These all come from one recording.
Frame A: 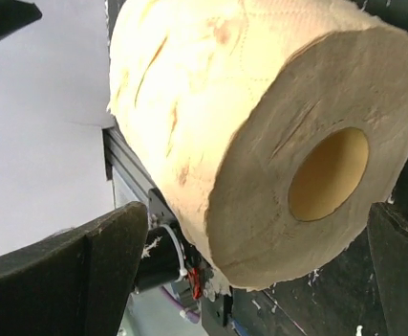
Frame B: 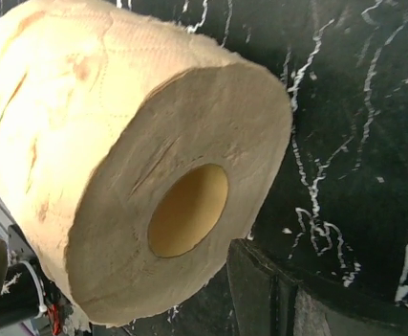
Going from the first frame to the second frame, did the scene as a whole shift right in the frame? no
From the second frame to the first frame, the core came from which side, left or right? left
